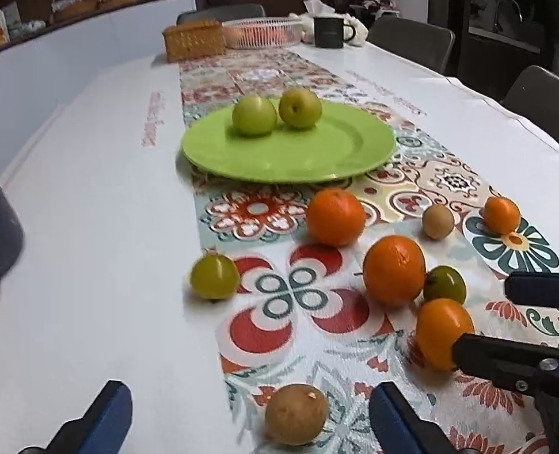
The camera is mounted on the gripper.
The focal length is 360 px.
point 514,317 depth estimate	190 millimetres
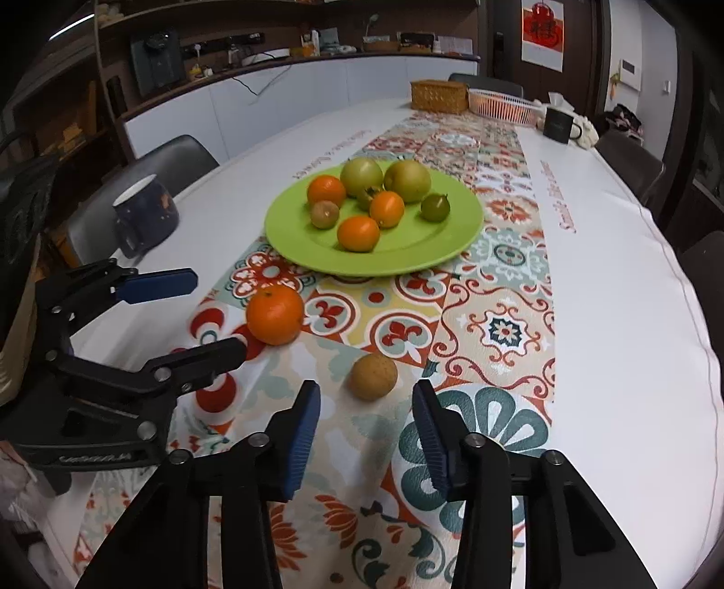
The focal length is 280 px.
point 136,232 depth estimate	264 millimetres
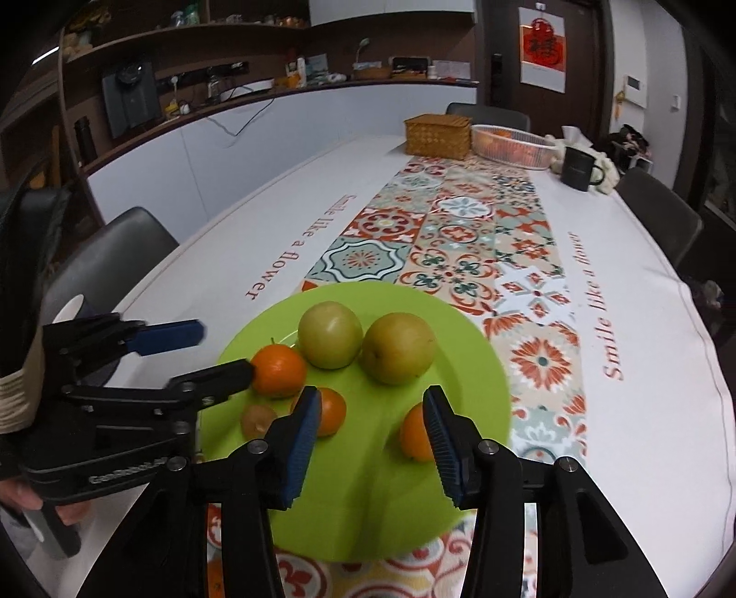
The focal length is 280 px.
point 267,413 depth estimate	159 millimetres
